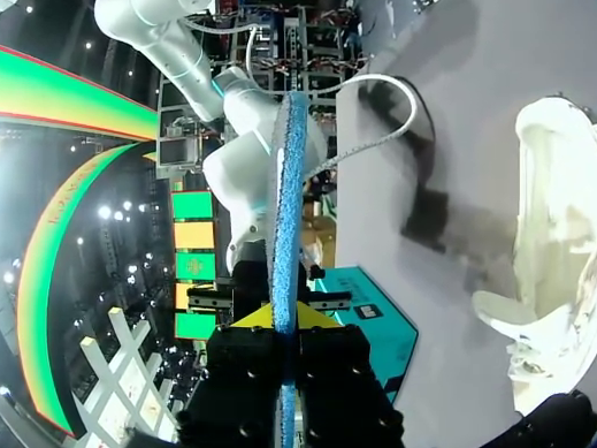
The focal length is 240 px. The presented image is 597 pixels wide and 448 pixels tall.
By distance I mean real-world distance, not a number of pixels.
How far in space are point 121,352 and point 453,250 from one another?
6.475 metres

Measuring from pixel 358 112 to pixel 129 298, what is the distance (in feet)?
23.197

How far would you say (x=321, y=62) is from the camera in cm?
202.5

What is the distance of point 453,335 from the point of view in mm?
303

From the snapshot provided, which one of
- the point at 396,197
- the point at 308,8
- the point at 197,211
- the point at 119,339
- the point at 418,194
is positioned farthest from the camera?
the point at 197,211

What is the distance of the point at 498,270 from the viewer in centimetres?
22.7

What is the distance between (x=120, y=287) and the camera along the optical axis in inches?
194.63

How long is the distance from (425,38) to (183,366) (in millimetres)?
8619

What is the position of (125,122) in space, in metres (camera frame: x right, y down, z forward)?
(-3.962, -2.271, 4.189)

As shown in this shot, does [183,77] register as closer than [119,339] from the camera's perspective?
Yes

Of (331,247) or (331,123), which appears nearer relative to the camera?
(331,123)

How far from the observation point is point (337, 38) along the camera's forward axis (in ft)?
6.844

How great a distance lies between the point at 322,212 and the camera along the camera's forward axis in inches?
165.07

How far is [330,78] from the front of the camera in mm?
2137

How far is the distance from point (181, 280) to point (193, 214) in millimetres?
2308

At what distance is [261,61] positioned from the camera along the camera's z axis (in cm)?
196.3

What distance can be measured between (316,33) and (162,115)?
75.56 inches

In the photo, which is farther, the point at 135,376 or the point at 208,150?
the point at 135,376

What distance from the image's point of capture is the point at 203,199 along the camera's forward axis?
6.989 metres

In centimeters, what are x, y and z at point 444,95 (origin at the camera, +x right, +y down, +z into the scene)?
(23.4, -20.3, 29.7)

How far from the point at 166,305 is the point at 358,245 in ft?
25.910

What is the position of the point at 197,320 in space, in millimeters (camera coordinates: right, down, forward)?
(-3289, 3179, 7036)

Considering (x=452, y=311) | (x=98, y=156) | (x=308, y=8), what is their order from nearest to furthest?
(x=452, y=311), (x=308, y=8), (x=98, y=156)
